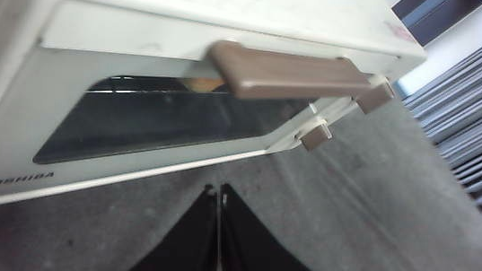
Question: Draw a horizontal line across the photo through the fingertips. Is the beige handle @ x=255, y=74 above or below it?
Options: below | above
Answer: above

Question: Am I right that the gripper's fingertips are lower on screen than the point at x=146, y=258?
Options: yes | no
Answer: no

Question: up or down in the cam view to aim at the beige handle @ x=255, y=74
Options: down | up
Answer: up

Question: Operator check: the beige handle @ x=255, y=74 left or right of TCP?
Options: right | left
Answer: right

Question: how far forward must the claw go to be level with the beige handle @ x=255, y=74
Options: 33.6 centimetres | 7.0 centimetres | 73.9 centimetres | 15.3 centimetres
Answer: 7.0 centimetres

